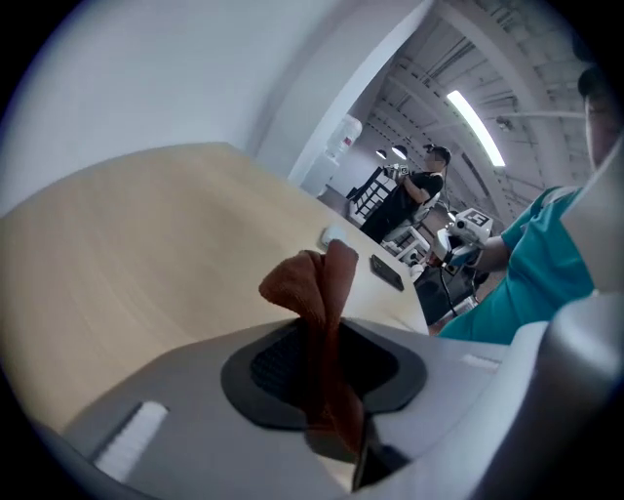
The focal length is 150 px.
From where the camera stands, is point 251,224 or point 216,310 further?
point 251,224

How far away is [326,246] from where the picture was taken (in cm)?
37.8

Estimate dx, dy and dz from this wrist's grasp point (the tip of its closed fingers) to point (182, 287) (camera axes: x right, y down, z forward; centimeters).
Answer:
(-16.6, -0.7, 3.0)

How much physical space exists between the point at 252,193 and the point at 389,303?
0.475 metres

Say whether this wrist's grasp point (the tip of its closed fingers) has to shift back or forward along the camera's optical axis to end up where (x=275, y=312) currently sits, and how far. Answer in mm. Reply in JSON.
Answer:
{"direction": "forward", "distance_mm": 83}

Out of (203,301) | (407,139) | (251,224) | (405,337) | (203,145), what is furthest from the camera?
(407,139)

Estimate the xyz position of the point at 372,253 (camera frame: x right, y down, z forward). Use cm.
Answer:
(21.8, 1.6, 52.4)

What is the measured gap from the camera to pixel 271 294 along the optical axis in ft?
0.310

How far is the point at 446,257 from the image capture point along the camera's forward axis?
9.60 inches

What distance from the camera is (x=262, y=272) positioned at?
0.224 meters

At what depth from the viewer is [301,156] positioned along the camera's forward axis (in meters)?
0.796

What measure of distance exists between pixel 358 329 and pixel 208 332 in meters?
0.157

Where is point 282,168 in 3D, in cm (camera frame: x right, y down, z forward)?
(-19.1, -48.4, 81.0)

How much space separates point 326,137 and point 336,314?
4.134 ft

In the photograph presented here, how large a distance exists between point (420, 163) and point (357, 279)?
18.652 ft

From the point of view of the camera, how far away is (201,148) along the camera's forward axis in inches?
13.79

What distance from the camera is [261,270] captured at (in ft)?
0.739

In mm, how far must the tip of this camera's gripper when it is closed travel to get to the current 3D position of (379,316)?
279

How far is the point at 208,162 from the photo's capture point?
1.066ft

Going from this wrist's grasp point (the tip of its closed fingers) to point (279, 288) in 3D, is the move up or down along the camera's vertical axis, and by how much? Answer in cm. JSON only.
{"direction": "up", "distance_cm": 2.7}

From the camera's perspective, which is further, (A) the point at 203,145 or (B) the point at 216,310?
(A) the point at 203,145

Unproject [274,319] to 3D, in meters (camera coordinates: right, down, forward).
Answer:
(-0.054, 0.096, 0.186)

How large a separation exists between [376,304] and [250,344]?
352mm

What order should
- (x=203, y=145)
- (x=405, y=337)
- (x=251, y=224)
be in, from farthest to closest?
1. (x=203, y=145)
2. (x=251, y=224)
3. (x=405, y=337)

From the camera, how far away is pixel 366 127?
3.661 metres

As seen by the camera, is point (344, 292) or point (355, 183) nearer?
point (344, 292)

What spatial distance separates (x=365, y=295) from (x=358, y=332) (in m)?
0.284
